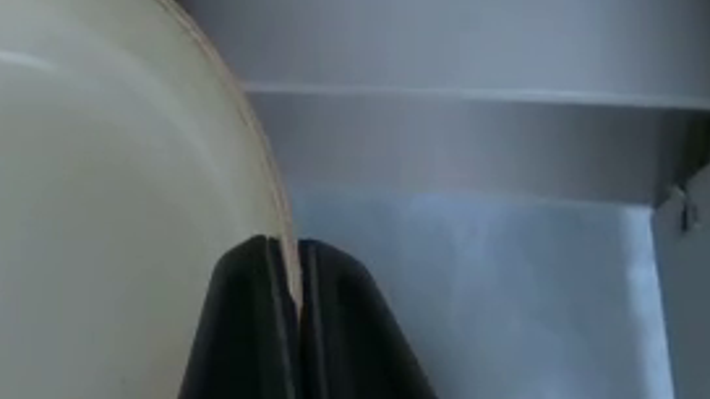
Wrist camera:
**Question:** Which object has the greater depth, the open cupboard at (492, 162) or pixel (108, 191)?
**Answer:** The open cupboard at (492, 162).

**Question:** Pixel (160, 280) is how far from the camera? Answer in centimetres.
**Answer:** 17.4 cm.

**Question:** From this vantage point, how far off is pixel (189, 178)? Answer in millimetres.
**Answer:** 171 mm.

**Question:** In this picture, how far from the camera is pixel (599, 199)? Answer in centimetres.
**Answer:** 84.8 cm.

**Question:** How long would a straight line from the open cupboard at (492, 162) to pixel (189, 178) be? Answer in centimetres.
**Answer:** 71.4 cm.

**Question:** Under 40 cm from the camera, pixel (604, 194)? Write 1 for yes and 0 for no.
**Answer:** 0

